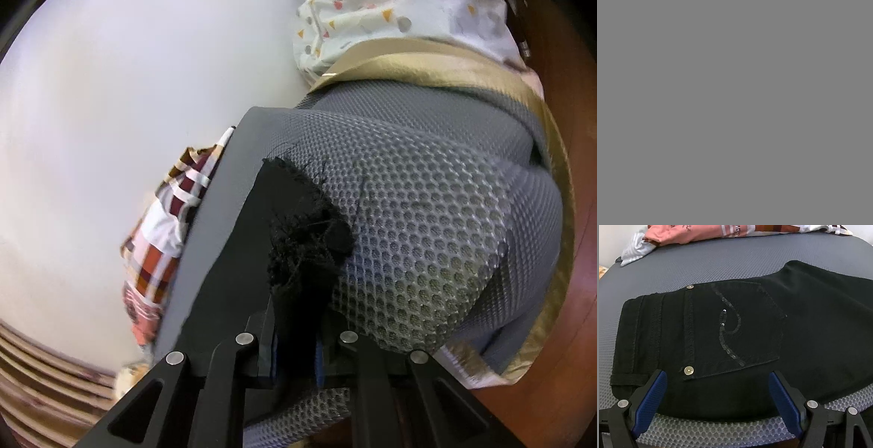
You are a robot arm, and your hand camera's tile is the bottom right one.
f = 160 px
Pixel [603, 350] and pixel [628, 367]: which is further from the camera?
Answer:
pixel [603, 350]
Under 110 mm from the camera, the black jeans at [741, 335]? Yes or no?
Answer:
no
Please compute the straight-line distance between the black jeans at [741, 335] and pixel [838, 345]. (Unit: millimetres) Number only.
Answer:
119
